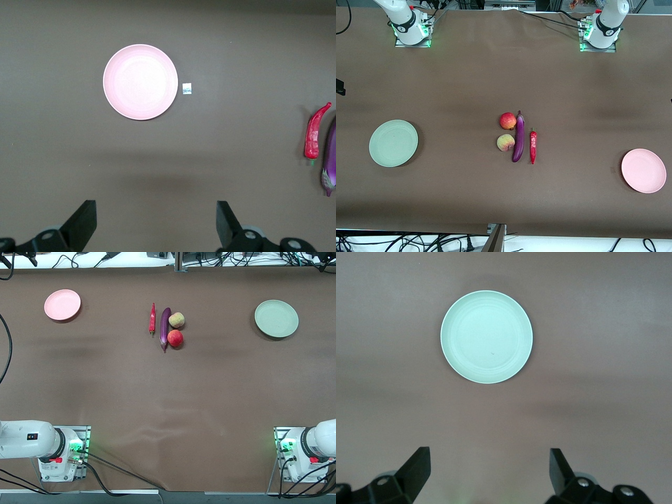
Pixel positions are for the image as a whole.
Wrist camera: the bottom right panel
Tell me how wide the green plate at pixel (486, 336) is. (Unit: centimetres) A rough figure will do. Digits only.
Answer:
23
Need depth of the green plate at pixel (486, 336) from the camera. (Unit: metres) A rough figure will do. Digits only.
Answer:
0.52
